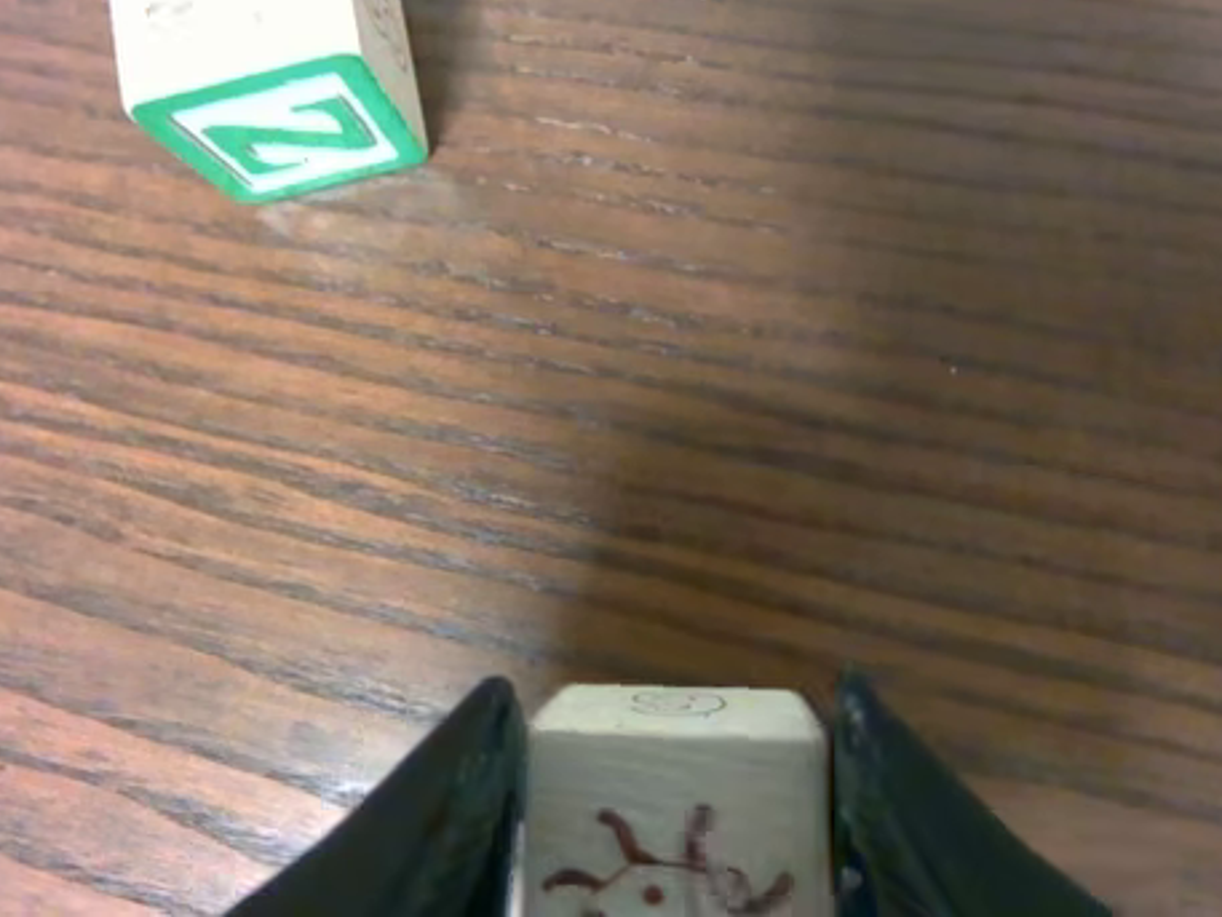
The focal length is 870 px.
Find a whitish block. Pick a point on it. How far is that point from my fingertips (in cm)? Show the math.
Where the fingertips would meet: at (652, 750), depth ≈ 9.5 cm
Whitish block: at (677, 773), depth ≈ 8.0 cm
Forward = object depth − fingertip depth = 8.0 − 9.5 = -1.5 cm
Right of the fingertips ≈ 0.2 cm
Down from the fingertips ≈ -0.3 cm
Total distance = √(forward² + right² + down²) = √((-1.5)² + 0.2² + (-0.3)²) = 1.5 cm
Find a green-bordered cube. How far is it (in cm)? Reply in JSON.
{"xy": [263, 36], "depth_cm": 10.2}
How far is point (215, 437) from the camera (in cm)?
12.8
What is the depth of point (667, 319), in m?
0.13
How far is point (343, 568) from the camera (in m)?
0.12
